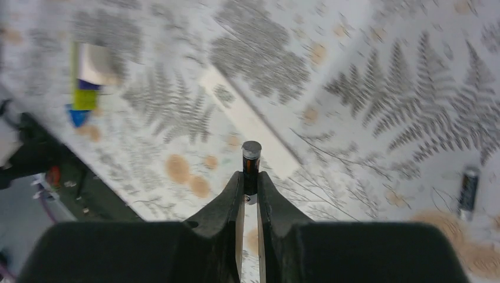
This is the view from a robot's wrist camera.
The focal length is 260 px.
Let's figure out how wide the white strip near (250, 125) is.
around 0.029 meters

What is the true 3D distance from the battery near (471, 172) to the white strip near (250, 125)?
around 0.200 meters

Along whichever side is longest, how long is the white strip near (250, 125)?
around 0.153 meters

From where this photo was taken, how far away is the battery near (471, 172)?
around 0.204 meters

